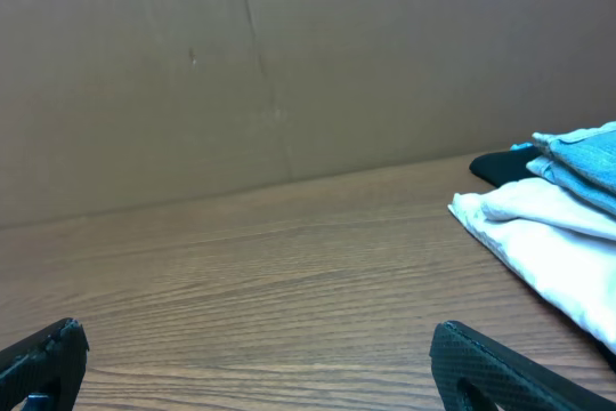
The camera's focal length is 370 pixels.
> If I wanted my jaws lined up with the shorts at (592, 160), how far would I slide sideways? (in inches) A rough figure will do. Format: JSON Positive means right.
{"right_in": 12}
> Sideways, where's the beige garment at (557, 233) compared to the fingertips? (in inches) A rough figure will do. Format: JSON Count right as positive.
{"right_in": 10}
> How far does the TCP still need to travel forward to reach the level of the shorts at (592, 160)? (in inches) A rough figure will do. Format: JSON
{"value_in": 10}
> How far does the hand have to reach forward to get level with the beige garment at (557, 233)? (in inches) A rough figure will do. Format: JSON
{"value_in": 8}
